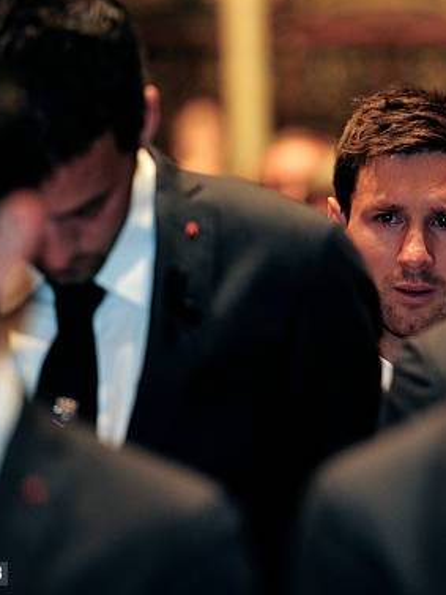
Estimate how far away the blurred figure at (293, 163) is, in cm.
1219.5
